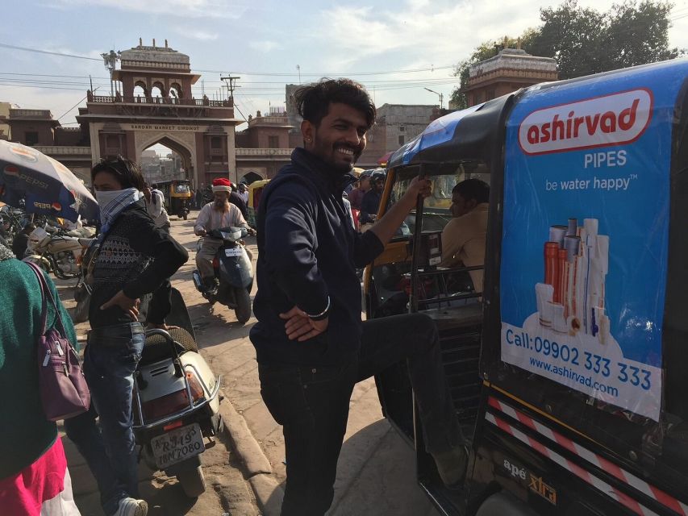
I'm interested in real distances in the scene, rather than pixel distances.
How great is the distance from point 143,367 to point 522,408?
214 cm

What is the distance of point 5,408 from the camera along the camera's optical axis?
5.57 ft

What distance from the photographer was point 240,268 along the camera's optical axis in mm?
6004

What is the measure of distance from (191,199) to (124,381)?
3299 cm

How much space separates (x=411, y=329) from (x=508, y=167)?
804 mm

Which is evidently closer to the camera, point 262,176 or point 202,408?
point 202,408

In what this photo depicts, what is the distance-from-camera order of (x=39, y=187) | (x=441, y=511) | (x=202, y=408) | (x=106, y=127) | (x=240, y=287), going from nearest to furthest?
1. (x=441, y=511)
2. (x=202, y=408)
3. (x=39, y=187)
4. (x=240, y=287)
5. (x=106, y=127)

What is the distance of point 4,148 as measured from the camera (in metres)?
3.28

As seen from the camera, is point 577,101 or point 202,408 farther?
point 202,408

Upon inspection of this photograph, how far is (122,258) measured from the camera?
2.39m

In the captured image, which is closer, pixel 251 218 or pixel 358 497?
pixel 358 497

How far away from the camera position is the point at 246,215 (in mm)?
14938

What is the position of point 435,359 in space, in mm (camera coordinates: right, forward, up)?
(388, 2088, -430)

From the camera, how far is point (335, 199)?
72.4 inches

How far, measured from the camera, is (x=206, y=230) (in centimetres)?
648

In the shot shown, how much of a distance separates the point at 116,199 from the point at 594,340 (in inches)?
83.9

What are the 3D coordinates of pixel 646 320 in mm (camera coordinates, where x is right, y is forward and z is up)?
(734, 1201, -152)

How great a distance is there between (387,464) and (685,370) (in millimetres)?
2291

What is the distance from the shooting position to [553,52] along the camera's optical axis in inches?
1431

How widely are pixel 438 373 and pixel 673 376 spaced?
3.35ft

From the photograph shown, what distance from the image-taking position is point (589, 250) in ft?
4.35

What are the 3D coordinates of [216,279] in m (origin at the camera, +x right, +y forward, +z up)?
(-1.67, 6.48, -0.28)

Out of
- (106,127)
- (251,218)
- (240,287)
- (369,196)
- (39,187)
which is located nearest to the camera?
(39,187)
